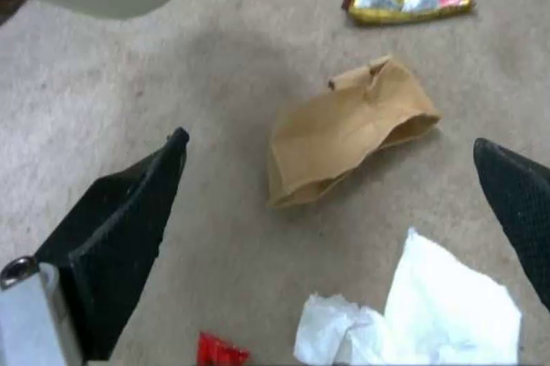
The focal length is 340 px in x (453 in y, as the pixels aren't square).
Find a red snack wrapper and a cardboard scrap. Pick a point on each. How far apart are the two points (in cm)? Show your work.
Red snack wrapper: pixel (215, 351), depth ≈ 26.9 cm
Cardboard scrap: pixel (375, 108), depth ≈ 35.3 cm
Gap across the image ≈ 21.3 cm
Depth gap = 35.3 - 26.9 = 8.4 cm
Straight-line distance = √(gap across the image² + depth gap²) = √(21.3² + 8.4²) = 22.9 cm
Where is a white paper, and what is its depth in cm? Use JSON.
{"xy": [448, 316], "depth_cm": 27.9}
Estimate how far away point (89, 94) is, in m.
0.402
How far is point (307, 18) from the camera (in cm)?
48.3
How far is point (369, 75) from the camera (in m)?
0.369
